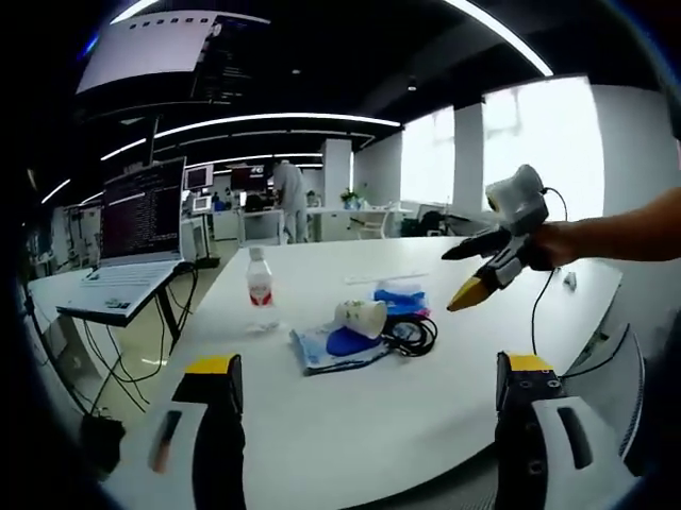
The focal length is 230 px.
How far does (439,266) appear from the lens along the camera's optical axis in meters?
0.864

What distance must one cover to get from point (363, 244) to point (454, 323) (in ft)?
2.541

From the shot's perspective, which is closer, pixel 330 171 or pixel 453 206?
pixel 453 206

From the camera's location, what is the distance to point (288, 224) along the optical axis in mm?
2691

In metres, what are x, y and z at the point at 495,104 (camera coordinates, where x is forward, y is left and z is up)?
(2.086, -1.791, 2.127)

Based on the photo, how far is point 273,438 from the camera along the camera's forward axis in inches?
7.78

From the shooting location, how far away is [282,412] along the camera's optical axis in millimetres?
240

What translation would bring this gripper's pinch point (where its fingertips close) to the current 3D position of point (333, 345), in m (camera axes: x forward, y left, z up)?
(0.257, 0.049, -0.099)

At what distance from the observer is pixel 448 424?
0.733 feet

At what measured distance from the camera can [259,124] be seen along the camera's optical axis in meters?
3.994

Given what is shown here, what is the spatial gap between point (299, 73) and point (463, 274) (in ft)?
10.745

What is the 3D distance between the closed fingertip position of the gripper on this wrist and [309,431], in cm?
19.7

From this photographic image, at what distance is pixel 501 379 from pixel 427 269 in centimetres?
76.8

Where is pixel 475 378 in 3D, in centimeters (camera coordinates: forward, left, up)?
(30.0, -18.4, -19.2)

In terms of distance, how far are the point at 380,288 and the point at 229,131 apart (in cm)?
562.0

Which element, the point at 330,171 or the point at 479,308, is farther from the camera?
the point at 330,171

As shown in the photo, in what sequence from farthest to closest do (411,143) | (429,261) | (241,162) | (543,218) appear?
1. (241,162)
2. (411,143)
3. (429,261)
4. (543,218)

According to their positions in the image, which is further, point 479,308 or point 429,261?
point 429,261

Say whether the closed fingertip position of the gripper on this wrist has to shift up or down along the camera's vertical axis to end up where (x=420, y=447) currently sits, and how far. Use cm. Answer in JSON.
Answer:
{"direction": "down", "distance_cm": 17.2}

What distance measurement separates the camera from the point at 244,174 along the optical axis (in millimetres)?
2904

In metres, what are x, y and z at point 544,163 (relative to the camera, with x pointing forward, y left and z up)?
(1.705, -2.013, 1.098)

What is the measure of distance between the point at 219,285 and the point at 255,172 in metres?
2.999

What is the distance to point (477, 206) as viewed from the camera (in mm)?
2802

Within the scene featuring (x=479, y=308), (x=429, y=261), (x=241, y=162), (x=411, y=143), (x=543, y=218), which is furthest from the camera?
(x=241, y=162)

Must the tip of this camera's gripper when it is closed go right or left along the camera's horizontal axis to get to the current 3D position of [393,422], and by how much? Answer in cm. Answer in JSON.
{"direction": "right", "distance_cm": 4.2}

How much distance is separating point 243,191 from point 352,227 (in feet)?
6.087

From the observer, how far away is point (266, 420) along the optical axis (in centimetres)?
22.3
